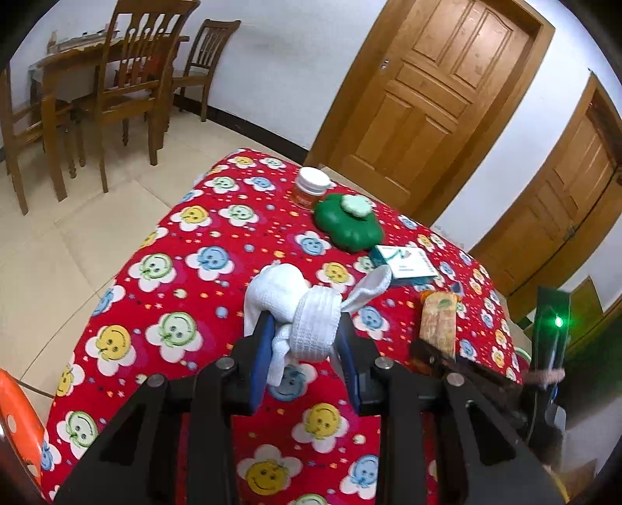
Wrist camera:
- I want to know how far point (142, 216) is from the camera. A rough figure will do.
- Roughly 86 centimeters.
- Okay, point (232, 330) versus point (179, 185): which one's closer to the camera?
- Point (232, 330) is in front.
- Guess how far point (373, 110) is from the lens. A rough figure will do.
- About 138 centimeters from the camera.
- Tell me which of point (392, 390) and point (402, 180) sits nearer to the lens.
- Point (392, 390).
